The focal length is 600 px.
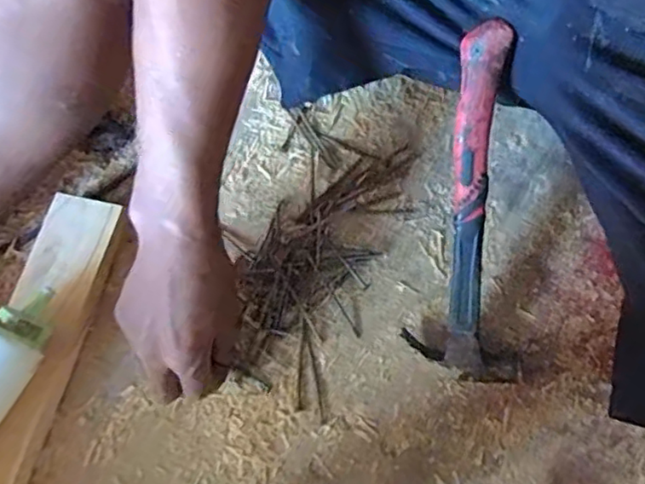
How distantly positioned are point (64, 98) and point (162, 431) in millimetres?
284

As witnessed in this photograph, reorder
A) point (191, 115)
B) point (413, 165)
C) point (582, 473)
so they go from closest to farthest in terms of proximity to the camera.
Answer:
point (191, 115)
point (582, 473)
point (413, 165)

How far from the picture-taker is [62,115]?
1.717ft

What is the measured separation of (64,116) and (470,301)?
0.366 metres

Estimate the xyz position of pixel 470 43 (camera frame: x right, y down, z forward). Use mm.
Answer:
(110, -147, 429)

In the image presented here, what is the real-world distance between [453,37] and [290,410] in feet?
1.101

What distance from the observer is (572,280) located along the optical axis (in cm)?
51.3

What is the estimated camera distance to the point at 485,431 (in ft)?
1.612

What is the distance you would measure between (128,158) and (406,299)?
30.1cm

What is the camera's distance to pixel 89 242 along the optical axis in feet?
1.843

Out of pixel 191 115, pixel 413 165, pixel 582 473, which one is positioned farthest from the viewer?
pixel 413 165

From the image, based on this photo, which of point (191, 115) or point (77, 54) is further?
point (77, 54)

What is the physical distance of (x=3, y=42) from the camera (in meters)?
0.498

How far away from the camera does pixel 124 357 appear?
0.543 metres

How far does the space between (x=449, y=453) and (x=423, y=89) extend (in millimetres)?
332

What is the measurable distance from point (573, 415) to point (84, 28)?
1.658 feet

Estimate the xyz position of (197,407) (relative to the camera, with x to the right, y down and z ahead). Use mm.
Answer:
(-101, 137, 526)

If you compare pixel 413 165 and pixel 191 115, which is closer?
pixel 191 115

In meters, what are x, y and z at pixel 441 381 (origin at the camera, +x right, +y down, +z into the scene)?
(0.103, 0.118, 0.506)

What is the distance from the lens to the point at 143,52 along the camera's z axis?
0.395 m

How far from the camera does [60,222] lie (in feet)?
1.839

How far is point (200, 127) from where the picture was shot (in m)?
0.406
